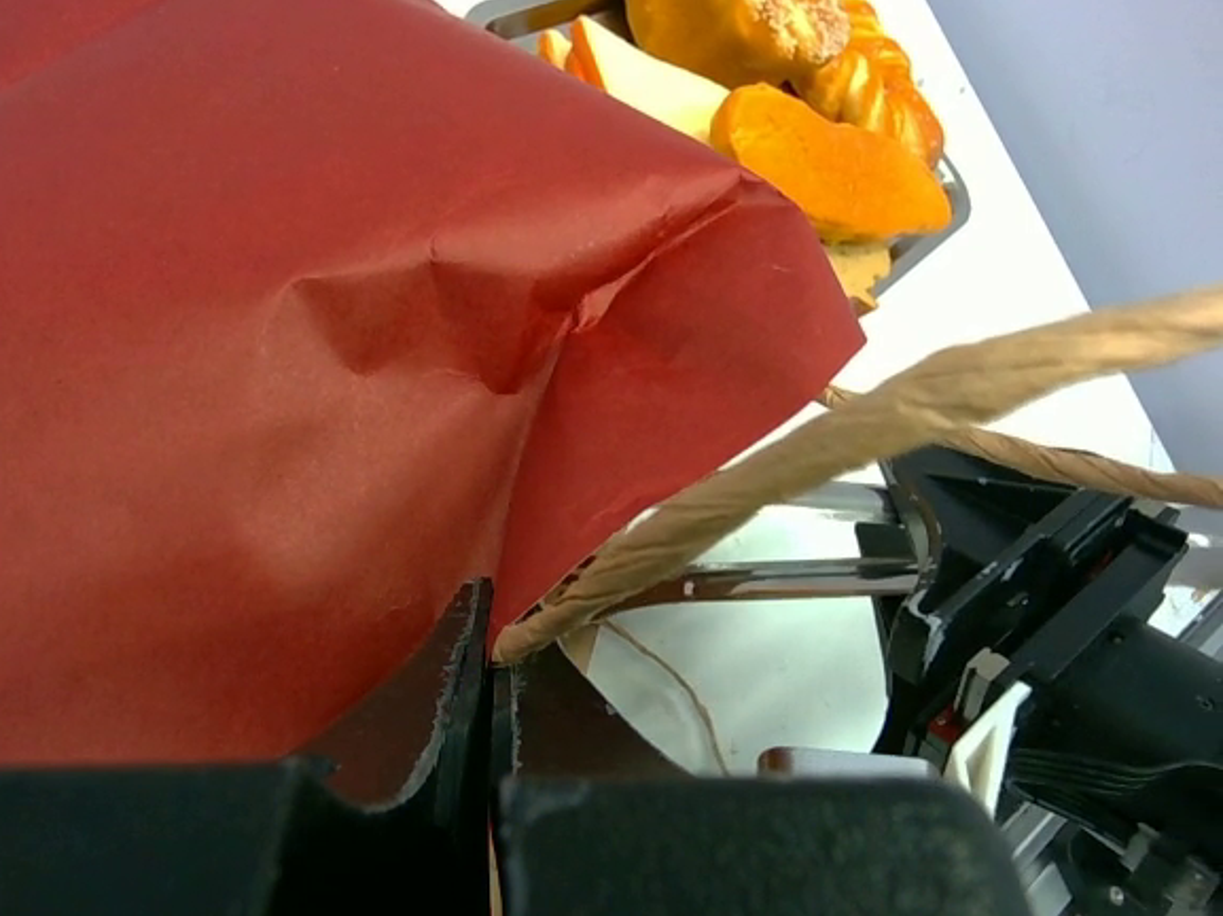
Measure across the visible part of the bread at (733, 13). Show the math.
Physical size ≈ 12.4 cm
Endpoints: (628, 13), (844, 13)
Size in pixels = 844 - 628 = 216 px
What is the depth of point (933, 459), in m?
0.274
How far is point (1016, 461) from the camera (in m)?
0.261
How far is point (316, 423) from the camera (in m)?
0.149
